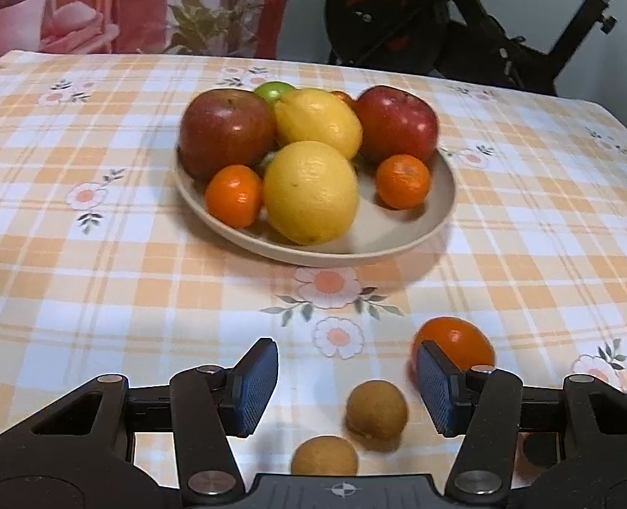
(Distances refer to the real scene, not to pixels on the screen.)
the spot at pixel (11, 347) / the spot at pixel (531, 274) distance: 0.32m
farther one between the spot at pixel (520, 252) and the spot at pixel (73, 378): the spot at pixel (520, 252)
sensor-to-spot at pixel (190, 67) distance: 0.45m
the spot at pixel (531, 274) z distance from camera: 0.28m
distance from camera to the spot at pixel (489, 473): 0.06m
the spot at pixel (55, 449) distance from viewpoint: 0.06m
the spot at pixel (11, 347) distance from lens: 0.20m
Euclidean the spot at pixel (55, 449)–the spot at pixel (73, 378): 0.15m
